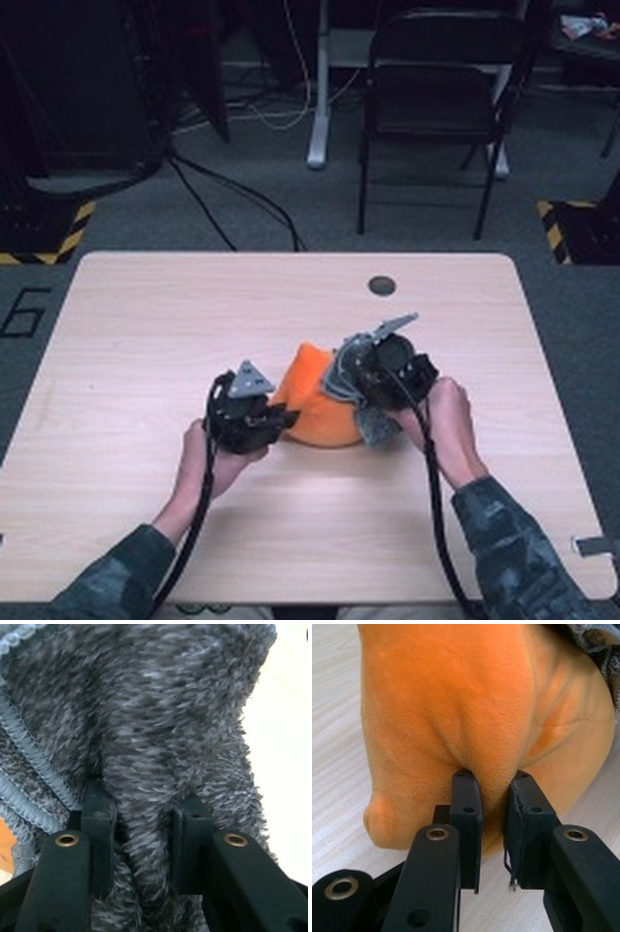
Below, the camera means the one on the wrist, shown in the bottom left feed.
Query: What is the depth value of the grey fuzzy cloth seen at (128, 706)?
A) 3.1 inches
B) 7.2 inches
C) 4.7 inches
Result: A)
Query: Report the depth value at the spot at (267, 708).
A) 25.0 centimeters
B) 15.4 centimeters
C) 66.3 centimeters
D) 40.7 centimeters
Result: A)
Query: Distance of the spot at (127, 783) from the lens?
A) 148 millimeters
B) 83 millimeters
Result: B)
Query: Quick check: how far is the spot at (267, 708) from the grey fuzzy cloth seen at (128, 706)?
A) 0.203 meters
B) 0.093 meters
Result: A)
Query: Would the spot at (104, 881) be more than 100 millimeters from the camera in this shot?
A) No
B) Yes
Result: A)
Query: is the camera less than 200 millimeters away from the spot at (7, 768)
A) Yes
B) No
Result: A)
